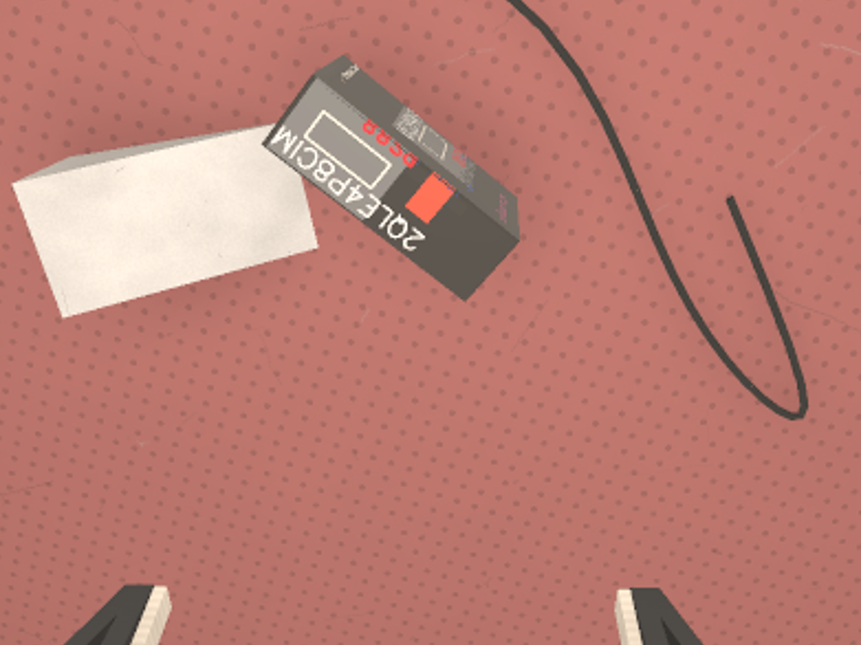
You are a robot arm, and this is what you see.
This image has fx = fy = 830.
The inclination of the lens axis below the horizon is 65 degrees.
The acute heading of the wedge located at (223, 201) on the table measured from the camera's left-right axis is 10 degrees.
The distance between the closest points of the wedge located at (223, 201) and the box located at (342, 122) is 0.6 cm.
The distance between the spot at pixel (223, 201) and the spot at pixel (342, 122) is 7.9 cm.
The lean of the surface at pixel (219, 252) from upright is 65 degrees.
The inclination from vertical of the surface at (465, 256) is 90 degrees.
